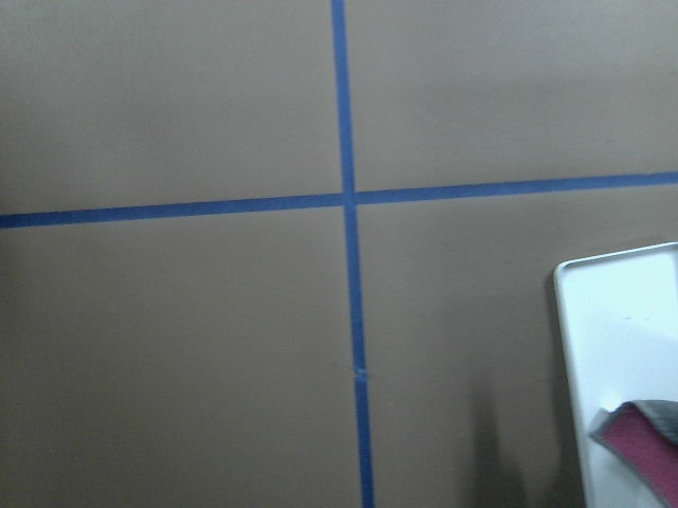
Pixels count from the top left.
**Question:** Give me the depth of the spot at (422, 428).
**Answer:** around 38.0 cm

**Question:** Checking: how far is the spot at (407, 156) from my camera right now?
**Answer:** around 37.4 cm

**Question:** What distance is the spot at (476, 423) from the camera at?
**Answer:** around 38.3 cm

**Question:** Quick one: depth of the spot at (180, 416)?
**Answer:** around 37.0 cm

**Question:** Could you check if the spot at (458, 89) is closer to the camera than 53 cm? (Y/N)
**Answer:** Y

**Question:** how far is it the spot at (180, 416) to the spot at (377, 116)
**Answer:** around 27.0 cm

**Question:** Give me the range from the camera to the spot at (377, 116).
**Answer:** around 37.2 cm

